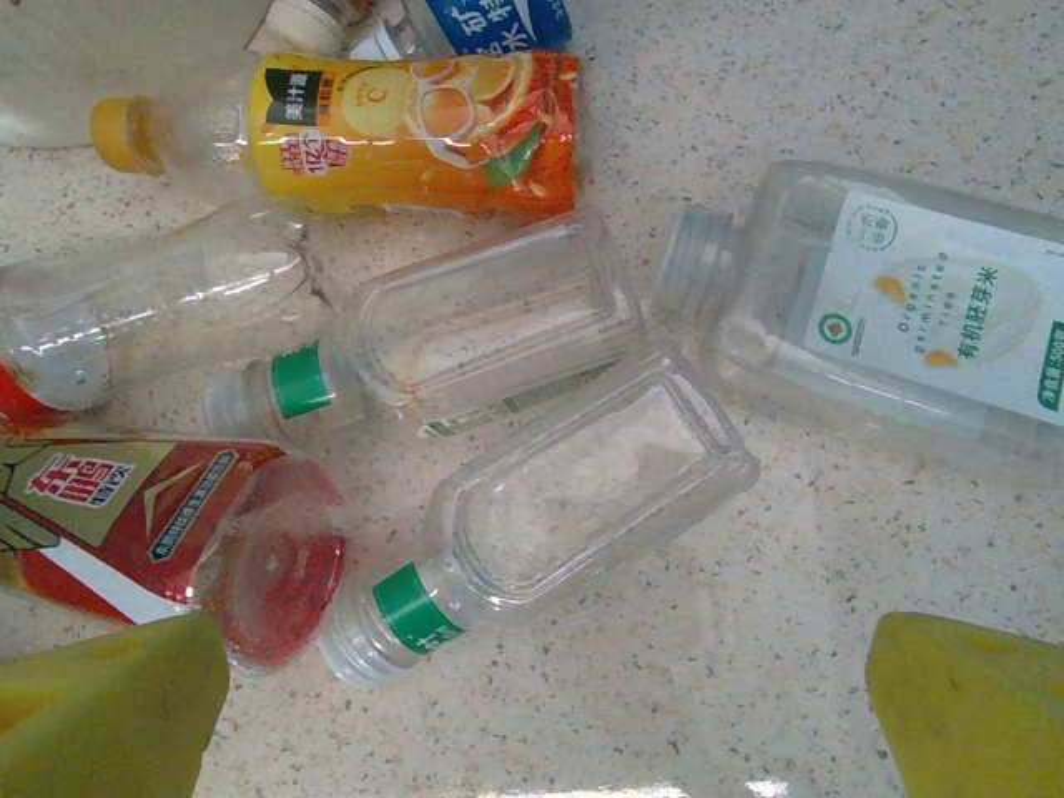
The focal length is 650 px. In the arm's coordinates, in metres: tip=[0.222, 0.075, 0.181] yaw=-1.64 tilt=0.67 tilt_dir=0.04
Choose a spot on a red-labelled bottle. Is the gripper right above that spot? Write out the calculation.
Red-labelled bottle: pixel (150, 531)
Spot straight below the gripper: (573, 589)
Gap right in the image: about -0.119 m
Gap up in the image: about 0.018 m
Image right, in the arm's axes = (cos(yaw), sin(yaw)) = (cos(-1.64), sin(-1.64)) = (-0.069, -0.998)
Image up, in the arm's axes = (-sin(yaw), cos(yaw)) = (0.998, -0.069)
Move = gap right * image right + gap up * image up = -0.119 * (-0.069, -0.998) + 0.018 * (0.998, -0.069) = (0.026, 0.118) m
New position = tip + move = (0.222, 0.075) + (0.026, 0.118) = (0.248, 0.193) m
Distance to move = sqrt(0.026^2 + 0.118^2) = 0.121 m
Lined up (within 0.02 m)? 0.121 >= 0.02, so no
